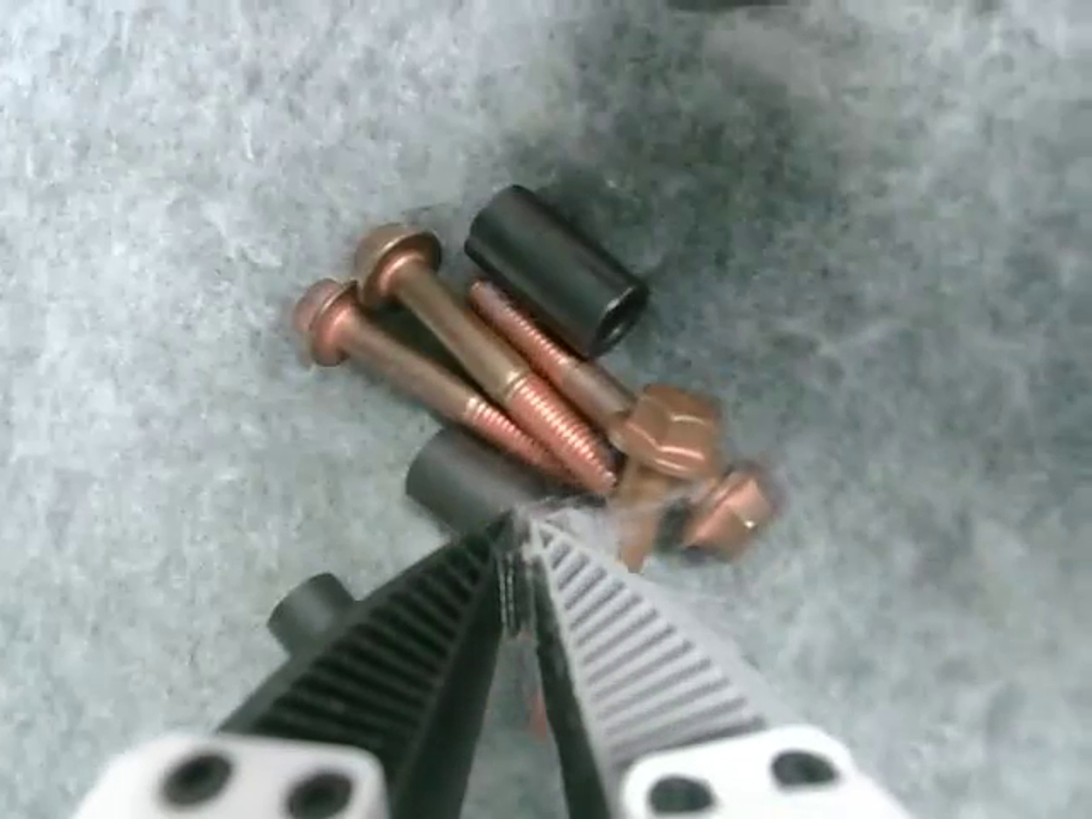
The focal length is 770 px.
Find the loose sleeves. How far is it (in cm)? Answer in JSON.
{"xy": [555, 268], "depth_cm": 13.9}
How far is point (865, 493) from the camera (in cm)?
13.1
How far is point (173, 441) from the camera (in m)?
0.190
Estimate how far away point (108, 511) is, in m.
0.198
